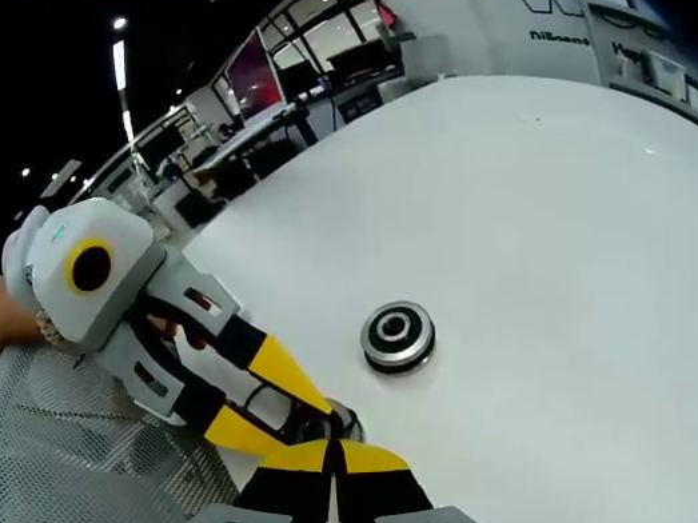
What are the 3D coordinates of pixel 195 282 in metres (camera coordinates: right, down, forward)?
(-0.085, 0.010, 0.141)

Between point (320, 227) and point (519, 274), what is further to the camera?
point (320, 227)

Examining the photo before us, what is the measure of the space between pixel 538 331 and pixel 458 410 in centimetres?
6.6

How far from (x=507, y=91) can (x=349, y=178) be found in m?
0.541

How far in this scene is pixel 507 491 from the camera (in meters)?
0.079

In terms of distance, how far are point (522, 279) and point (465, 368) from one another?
0.076 metres

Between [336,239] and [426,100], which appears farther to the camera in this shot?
[426,100]

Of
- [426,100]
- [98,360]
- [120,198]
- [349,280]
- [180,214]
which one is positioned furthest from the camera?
[120,198]

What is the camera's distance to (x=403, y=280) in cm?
20.5

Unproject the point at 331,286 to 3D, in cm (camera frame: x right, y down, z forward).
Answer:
(-1.4, 2.0, 23.2)

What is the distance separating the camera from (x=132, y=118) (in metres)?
3.423

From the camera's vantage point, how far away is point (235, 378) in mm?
196

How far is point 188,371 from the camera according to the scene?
125 mm

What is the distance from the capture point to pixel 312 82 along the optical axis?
2345 mm

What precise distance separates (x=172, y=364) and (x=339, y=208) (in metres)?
0.254

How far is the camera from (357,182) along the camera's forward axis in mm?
373

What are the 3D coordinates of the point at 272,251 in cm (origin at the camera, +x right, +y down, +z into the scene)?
(-8.8, -1.3, 31.9)

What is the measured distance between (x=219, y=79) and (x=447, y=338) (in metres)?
5.994

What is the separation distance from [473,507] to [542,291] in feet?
0.435

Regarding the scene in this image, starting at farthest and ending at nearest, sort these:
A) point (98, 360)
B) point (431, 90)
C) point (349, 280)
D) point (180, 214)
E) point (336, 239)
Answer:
point (180, 214) > point (431, 90) > point (336, 239) > point (349, 280) > point (98, 360)

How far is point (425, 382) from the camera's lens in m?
0.141

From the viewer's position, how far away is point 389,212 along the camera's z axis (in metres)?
0.283

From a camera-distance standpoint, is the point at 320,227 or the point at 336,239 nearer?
the point at 336,239
